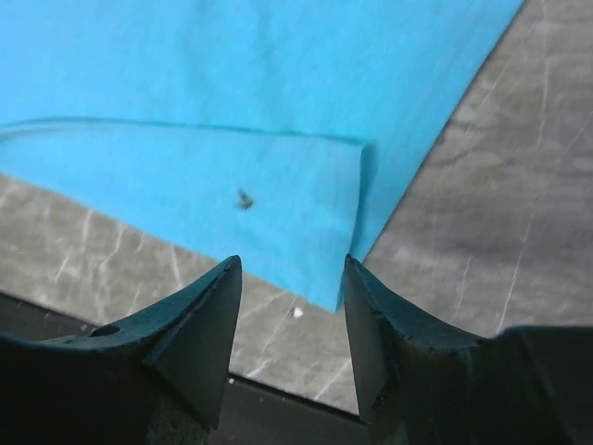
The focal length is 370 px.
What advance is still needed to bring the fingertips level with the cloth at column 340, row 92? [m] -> 0.080 m forward.
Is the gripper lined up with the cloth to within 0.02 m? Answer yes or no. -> no
